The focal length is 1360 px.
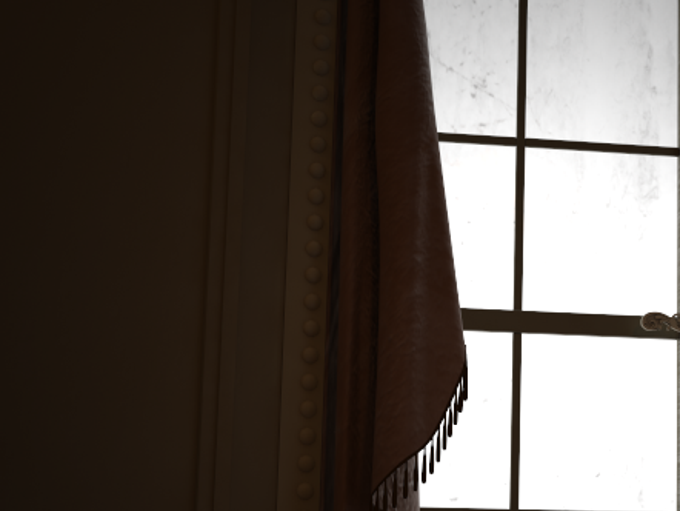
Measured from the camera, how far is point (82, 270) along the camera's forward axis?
6.28 ft

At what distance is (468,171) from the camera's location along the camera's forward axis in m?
2.32

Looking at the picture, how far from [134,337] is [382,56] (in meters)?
0.53

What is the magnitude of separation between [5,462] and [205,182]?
1.55 feet

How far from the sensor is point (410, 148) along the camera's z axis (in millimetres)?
1922

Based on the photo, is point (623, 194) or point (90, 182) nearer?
point (90, 182)

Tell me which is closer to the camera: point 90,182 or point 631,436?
point 90,182

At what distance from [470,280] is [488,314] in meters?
0.07

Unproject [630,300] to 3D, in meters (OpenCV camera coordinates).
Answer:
(0.49, 0.08, 2.28)

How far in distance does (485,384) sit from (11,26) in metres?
0.90

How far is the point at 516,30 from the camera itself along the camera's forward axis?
7.80ft

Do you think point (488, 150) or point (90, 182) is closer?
point (90, 182)

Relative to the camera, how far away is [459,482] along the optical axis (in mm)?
2213

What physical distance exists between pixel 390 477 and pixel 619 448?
0.53 metres

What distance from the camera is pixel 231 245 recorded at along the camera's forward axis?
196 centimetres

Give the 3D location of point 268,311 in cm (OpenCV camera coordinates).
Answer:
(-10, 8, 198)

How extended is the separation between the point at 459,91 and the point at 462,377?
656 millimetres

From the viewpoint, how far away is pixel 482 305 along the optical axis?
2275mm

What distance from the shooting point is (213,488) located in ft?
6.20

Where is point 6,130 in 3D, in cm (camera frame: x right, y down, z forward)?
(-44, -16, 192)

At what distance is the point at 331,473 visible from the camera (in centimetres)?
200
